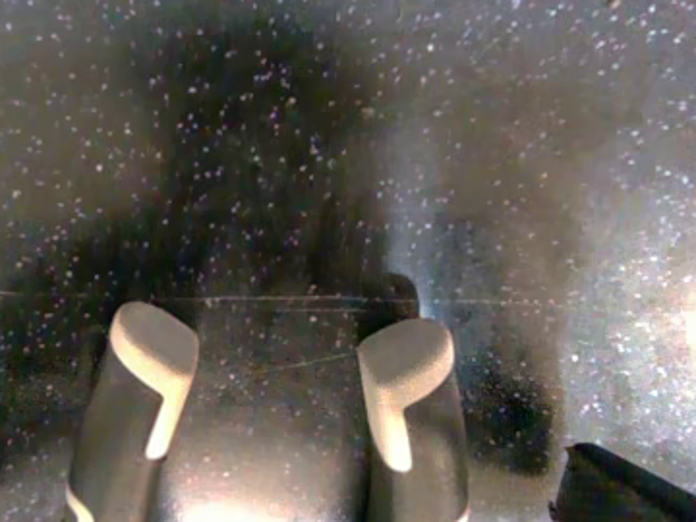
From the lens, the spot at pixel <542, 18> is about 8 centimetres away.
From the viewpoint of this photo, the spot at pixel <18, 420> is 8 centimetres away.
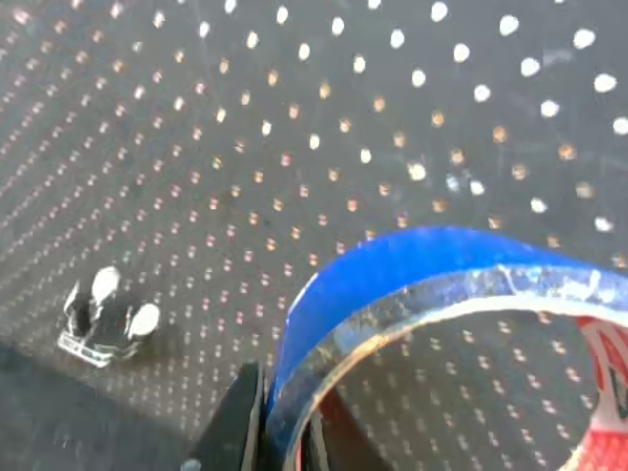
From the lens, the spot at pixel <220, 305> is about 29 centimetres away.
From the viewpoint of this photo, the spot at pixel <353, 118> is 21 centimetres away.
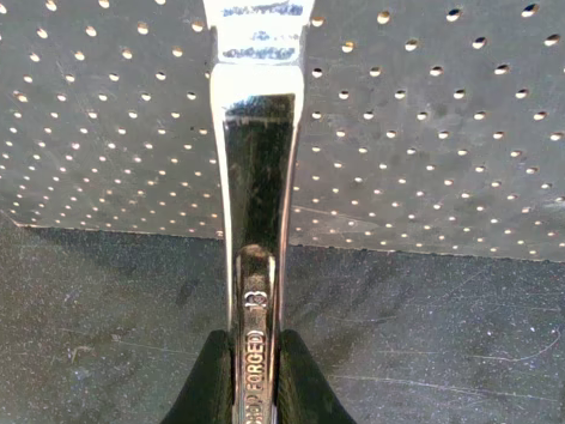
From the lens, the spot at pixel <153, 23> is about 17 centimetres away.
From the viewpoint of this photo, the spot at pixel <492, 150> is 21 centimetres away.
